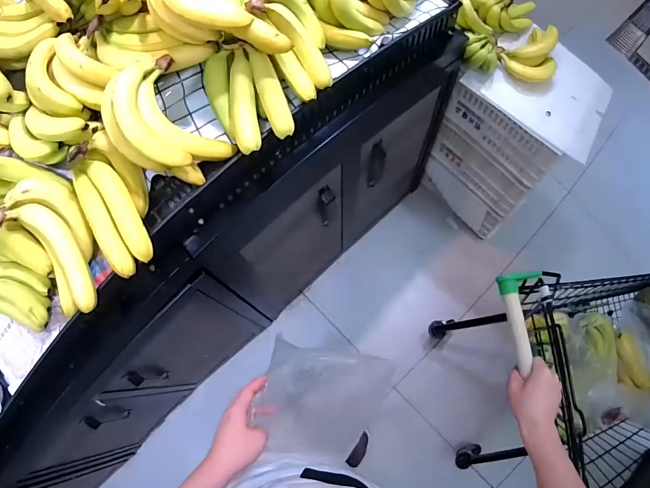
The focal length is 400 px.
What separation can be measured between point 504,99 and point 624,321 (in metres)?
0.722

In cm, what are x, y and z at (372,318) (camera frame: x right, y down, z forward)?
(18.4, 28.3, 152.6)

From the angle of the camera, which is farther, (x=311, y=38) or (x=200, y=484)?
(x=311, y=38)

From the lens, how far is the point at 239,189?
0.718m

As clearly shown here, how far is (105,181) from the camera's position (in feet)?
1.799

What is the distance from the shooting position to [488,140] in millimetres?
1155

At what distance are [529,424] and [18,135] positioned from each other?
0.941 m

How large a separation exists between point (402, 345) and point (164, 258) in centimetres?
102.9

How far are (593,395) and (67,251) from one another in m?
1.226

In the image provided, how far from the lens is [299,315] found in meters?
1.539

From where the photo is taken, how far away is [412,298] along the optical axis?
1.550 metres

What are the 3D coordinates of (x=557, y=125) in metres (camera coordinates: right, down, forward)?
(0.628, -0.341, 0.937)

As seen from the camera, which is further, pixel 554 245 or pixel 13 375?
pixel 554 245

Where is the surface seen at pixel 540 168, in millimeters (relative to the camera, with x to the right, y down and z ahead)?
(610, -231, 1020)

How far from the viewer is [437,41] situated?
2.695ft

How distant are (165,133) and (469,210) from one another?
4.087ft

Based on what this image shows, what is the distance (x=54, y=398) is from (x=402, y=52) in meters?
1.008

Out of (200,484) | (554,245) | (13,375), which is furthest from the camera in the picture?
(554,245)

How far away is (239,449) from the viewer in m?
0.443

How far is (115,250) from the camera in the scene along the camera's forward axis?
0.540 metres

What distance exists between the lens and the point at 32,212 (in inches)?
20.05

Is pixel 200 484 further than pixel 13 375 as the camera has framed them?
No

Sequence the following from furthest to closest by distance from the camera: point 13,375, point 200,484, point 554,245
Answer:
point 554,245 > point 13,375 > point 200,484
